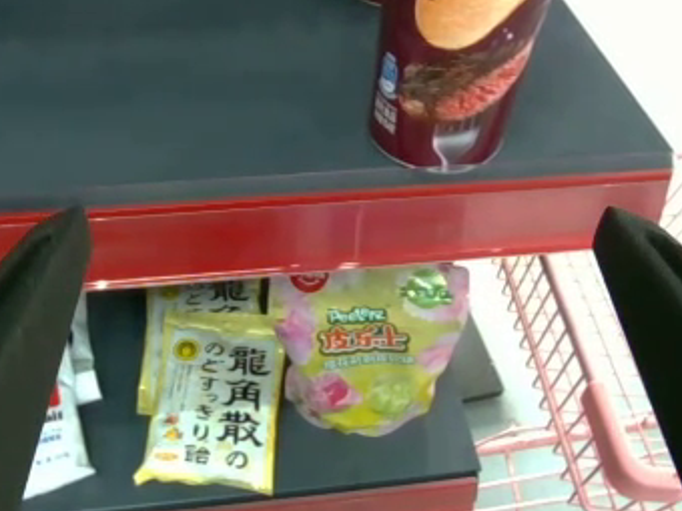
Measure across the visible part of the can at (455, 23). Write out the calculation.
True span ≈ 6.1 cm
Opposite edges: (384, 14), (535, 35)
Span in pixels = √((535 − 384)² + (35 − 14)²) = 152 px
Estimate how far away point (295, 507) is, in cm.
63.3
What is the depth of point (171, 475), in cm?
61.8
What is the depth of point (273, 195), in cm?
29.9
